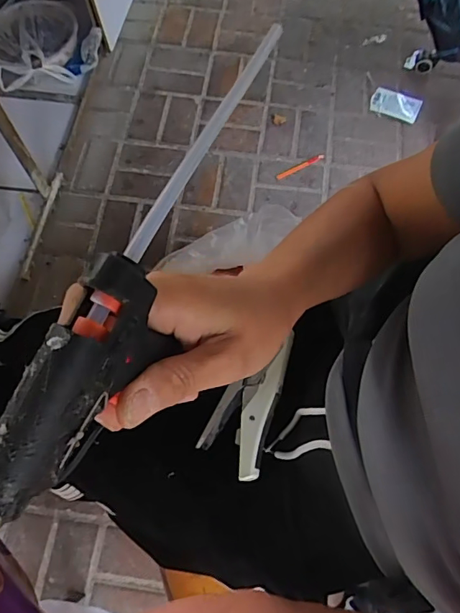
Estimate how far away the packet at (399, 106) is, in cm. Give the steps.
Edges: (370, 97), (419, 113)
Physical size ≈ 16.0 cm
Size in the image = sqrt((419 - 370)^2 + (113 - 97)^2) = 52 px
Focal length ≈ 470 px
Depth = focal length * physical size / size in the image = 470 * 16.0 / 52 = 144.6 cm
